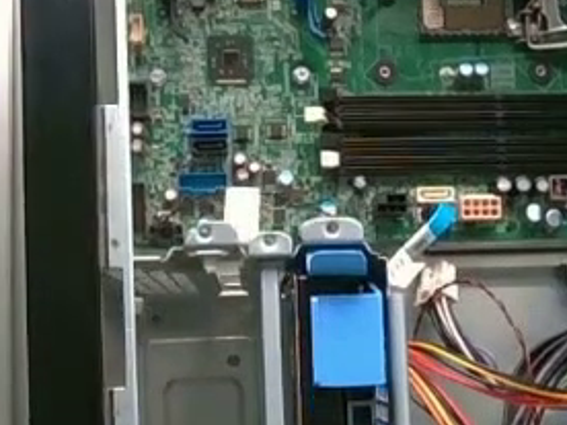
(1) Guess how far the spot at x=411, y=60 is from the lens. I need it in centimetres.
Solution: 39.4 centimetres
(2) What's the camera's distance to the spot at x=218, y=263 (centimetres)?
Solution: 26.4 centimetres
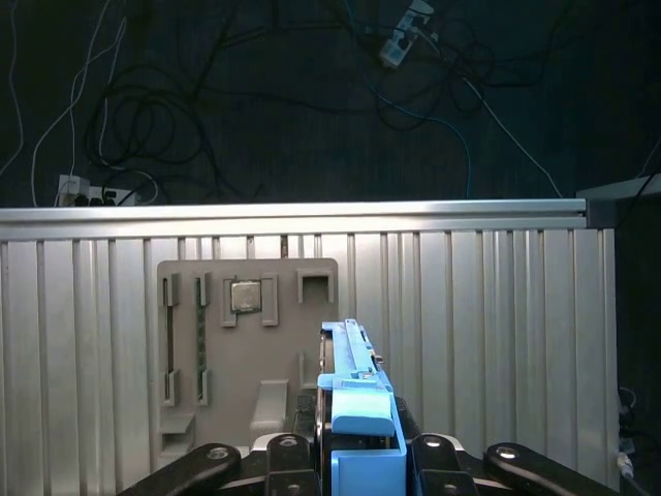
(3) Guess how far the spot at x=223, y=52 is from the lens. I need it in centimetres.
Solution: 128.2 centimetres
(4) What's the camera's distance to the spot at x=596, y=135 (centimetres)?
Solution: 137.2 centimetres
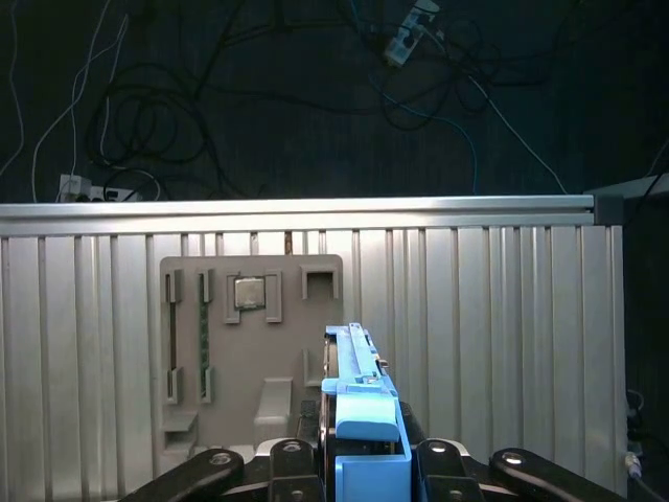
(5) Guess how far the spot at x=551, y=447 is from the lens. I need it in centimetres.
Solution: 50.5 centimetres
(6) What's the camera's distance to the spot at x=105, y=290 (centimetres)?
Solution: 46.9 centimetres
